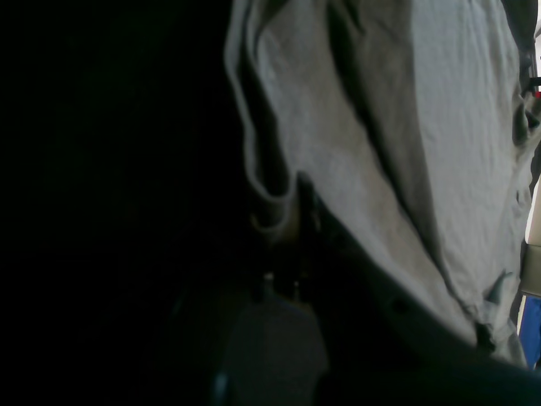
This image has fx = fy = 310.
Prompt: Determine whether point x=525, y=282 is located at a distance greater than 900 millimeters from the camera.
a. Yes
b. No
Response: b.

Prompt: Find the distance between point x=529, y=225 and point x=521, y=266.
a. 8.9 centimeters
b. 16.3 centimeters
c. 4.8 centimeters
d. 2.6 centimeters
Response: a.

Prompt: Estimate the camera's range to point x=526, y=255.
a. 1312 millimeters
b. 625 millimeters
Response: b.

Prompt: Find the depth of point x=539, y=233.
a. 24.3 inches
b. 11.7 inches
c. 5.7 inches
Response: a.

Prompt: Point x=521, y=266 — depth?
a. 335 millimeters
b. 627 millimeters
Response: b.

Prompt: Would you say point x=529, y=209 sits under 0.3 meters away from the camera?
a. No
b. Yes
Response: a.

